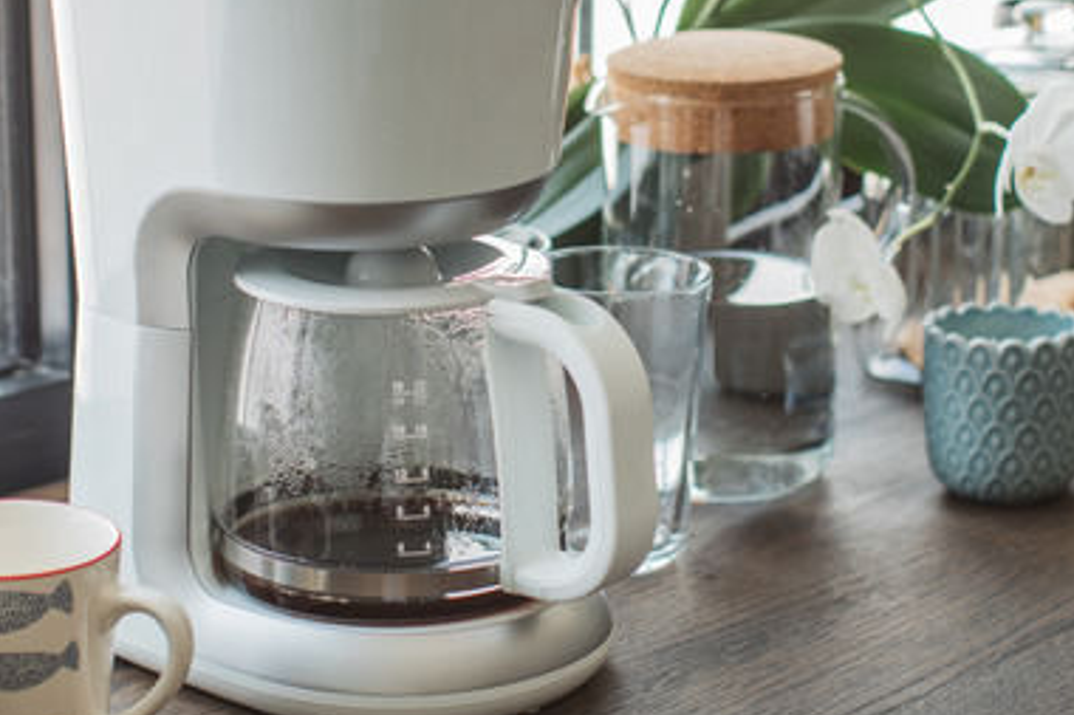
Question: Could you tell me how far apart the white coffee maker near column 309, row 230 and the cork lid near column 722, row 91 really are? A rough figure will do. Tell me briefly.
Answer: Somewhere around 1 ft.

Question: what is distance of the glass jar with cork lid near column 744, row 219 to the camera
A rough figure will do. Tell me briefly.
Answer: Roughly 5 ft from the viewpoint.

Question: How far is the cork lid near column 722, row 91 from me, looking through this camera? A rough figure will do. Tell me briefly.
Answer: Looks like 5 ft.

